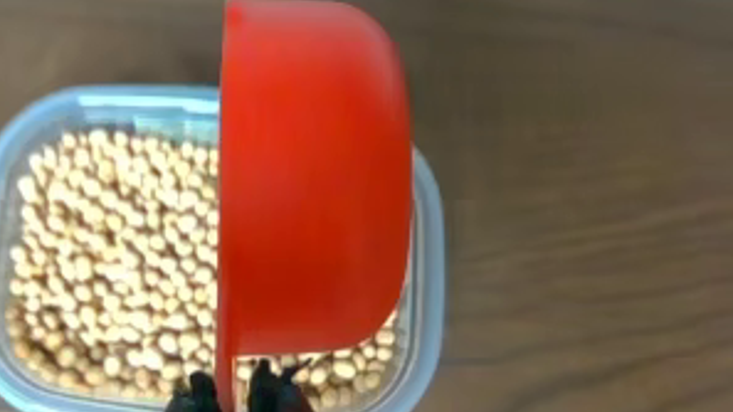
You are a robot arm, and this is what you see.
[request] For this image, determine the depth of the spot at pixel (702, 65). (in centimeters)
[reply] About 39.6 centimeters.
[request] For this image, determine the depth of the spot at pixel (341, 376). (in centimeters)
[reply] About 28.4 centimeters.
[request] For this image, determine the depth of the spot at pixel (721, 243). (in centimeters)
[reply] About 37.8 centimeters.
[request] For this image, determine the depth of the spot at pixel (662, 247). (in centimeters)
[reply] About 37.3 centimeters.
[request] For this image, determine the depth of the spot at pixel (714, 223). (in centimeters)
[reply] About 37.9 centimeters.
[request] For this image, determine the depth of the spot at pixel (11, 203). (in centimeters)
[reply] About 26.4 centimeters.
